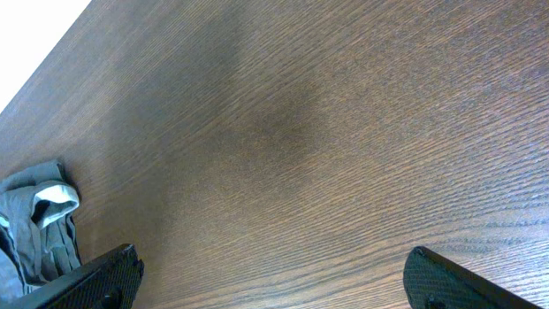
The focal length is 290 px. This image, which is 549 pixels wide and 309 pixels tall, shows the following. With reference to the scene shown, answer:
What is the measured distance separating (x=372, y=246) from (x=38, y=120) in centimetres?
49.8

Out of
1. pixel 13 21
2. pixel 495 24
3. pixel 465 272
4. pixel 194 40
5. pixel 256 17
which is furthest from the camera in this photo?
pixel 13 21

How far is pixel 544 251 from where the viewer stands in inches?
6.69

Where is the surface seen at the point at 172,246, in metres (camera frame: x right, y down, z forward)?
(-0.108, 0.098, 0.304)

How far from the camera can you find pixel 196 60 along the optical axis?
290 mm

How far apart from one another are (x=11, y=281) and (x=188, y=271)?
0.947 feet

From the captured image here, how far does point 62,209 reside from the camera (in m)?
0.376

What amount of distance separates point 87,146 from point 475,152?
42.0 centimetres

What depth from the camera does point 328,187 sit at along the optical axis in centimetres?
22.9

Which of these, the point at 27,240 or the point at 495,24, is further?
the point at 27,240

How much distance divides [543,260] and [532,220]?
2.4cm

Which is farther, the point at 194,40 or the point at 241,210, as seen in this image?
the point at 194,40

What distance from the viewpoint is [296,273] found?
0.787 feet

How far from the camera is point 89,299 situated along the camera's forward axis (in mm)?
69

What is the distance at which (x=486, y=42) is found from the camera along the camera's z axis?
0.183 m

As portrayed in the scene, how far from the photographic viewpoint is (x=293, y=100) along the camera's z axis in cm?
24.3

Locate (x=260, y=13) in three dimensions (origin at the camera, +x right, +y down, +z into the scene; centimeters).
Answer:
(-1.3, -12.7, 25.8)

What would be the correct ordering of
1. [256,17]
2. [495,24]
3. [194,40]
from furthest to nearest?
[194,40] > [256,17] > [495,24]

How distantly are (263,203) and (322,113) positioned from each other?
0.093 metres

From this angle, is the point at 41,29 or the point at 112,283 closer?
the point at 112,283

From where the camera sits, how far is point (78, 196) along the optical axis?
0.382m

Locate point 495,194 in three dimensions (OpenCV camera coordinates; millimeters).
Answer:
(140, 25, 180)

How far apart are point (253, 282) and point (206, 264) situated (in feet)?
0.179
